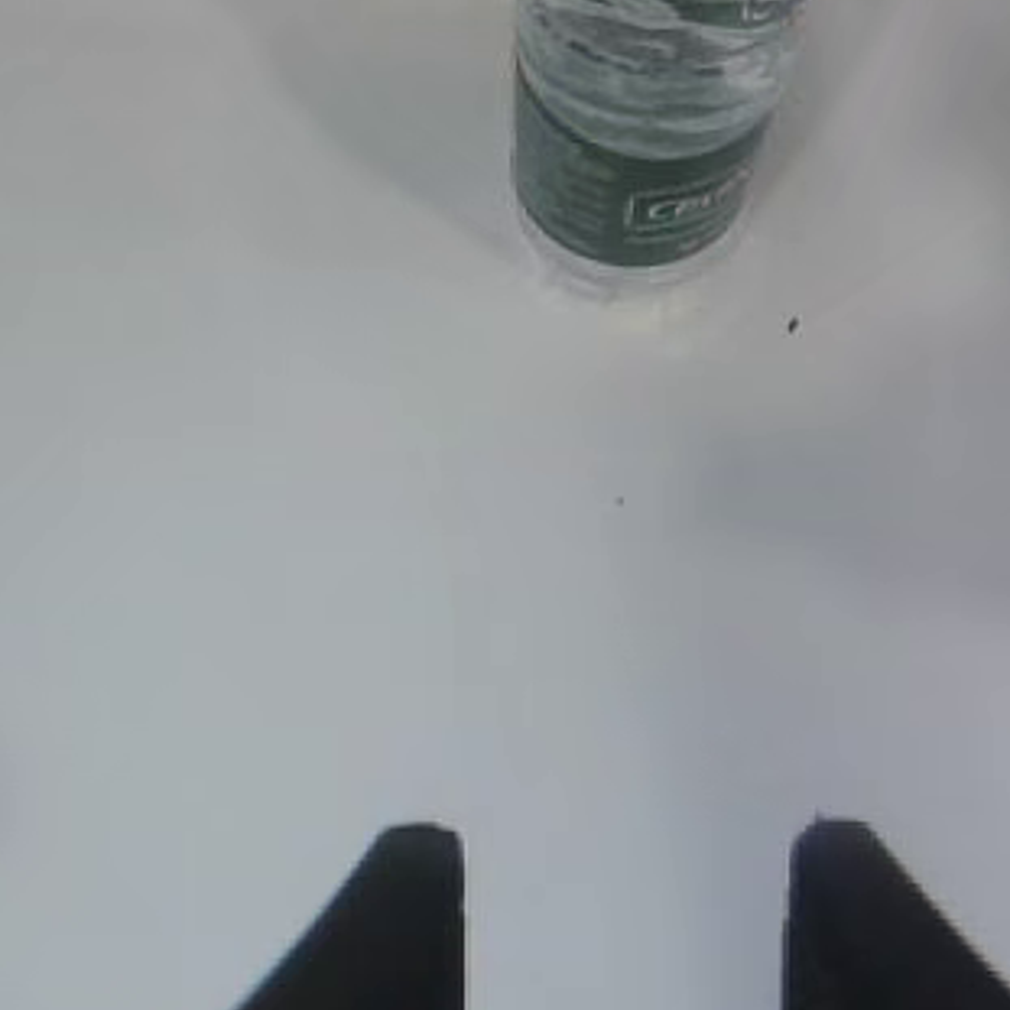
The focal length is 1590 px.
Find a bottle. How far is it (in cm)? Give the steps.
Pixel: (664, 56)
Endpoints: (513, 28), (796, 34)
Size in pixels = √((796 − 513)² + (34 − 28)²) = 283 px
True size ≈ 5.7 cm
Depth = focal length × true size ÷ size in pixels = 1590 × 5.7 ÷ 283 = 32.0 cm
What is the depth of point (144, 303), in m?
0.407
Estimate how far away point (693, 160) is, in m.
0.341
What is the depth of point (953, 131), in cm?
43.4
